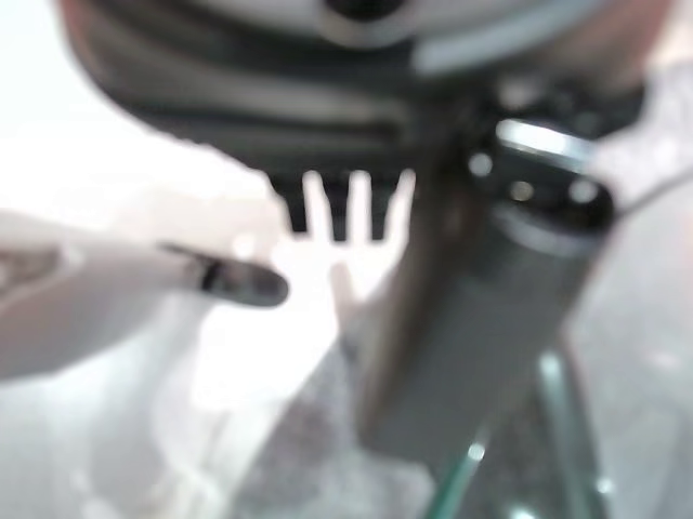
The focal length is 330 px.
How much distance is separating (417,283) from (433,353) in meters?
0.014

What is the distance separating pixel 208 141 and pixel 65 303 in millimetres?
146

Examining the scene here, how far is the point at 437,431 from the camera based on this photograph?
8.3 cm

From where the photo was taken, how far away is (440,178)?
56 mm

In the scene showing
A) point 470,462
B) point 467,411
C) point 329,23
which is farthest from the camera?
point 470,462

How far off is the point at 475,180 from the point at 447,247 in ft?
0.036

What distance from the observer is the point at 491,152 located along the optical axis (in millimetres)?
51

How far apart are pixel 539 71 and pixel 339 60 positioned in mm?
28

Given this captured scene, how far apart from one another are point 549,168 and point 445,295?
25 millimetres

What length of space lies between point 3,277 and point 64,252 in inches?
1.46

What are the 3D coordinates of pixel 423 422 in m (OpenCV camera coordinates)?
(0.015, 0.037, 0.082)

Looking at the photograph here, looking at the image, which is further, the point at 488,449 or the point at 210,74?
the point at 488,449

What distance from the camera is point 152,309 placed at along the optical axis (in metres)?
0.238

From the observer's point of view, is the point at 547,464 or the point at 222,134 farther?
the point at 547,464

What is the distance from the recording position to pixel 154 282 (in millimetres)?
241

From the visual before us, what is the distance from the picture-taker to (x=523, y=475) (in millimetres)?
140

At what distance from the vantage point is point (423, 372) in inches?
2.67

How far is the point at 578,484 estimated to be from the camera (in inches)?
5.41

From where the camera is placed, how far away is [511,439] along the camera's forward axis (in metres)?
0.142

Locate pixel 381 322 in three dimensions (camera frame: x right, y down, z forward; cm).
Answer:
(0.5, 1.2, 7.9)

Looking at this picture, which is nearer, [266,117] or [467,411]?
[266,117]

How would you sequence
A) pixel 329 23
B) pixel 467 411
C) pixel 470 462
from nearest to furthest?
pixel 329 23, pixel 467 411, pixel 470 462

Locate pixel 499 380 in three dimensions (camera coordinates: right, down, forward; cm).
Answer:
(2.7, 2.1, 6.4)
